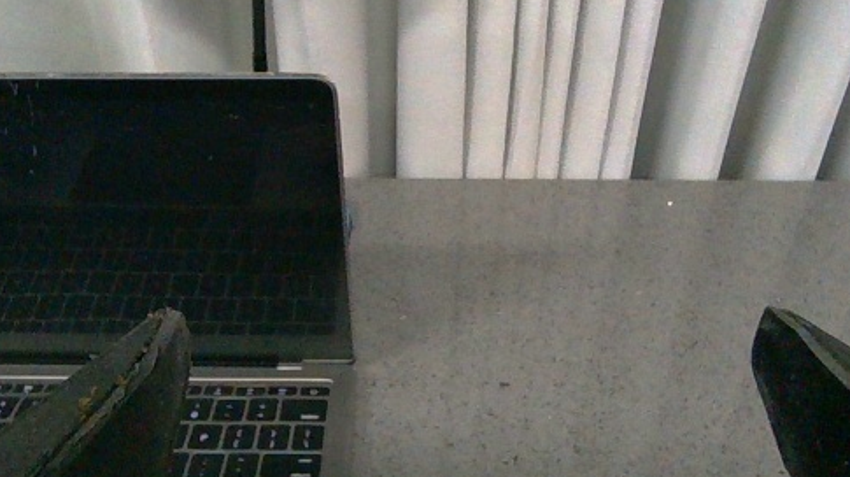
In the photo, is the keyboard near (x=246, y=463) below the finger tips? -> Yes
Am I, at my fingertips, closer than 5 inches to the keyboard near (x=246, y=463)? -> No
